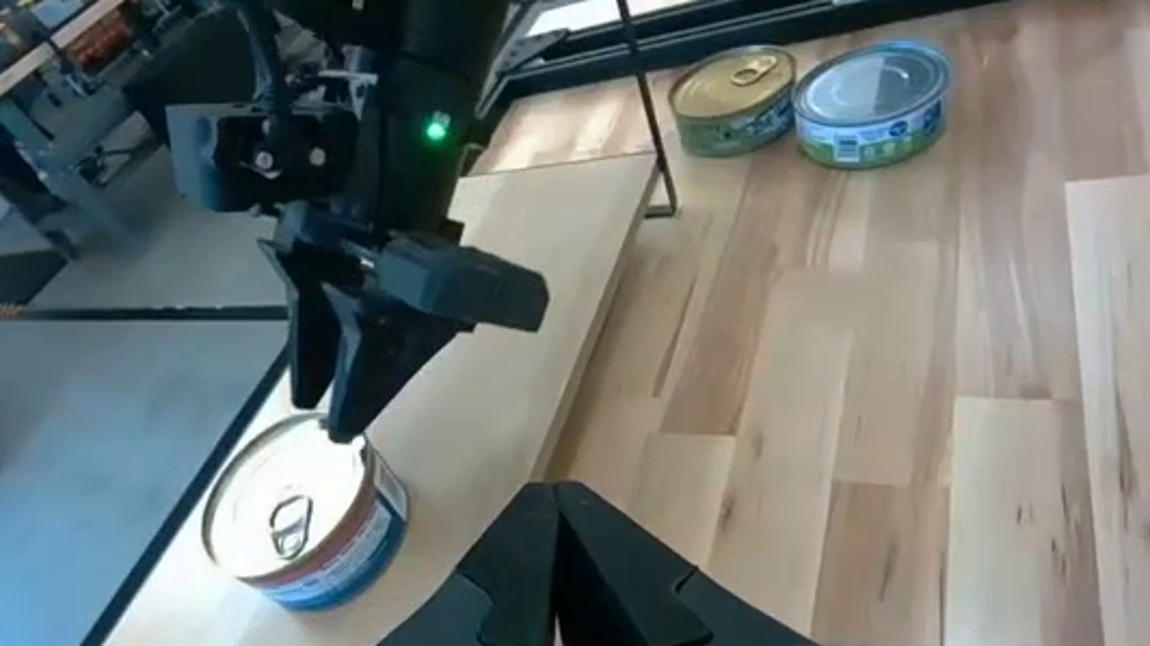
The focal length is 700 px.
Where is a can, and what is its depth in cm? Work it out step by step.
Location: (305, 515)
Edge pixels: (261, 590), (353, 441)
Apparent size = √((353 − 261)² + (590 − 441)²) = 175 px
Real size ≈ 7.3 cm
Depth = focal length × real size / apparent size = 700 × 7.3 / 175 = 29.2 cm
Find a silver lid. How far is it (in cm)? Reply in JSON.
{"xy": [891, 76], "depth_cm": 41.1}
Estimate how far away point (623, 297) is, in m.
0.43
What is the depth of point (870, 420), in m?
0.31
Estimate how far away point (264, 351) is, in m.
2.24
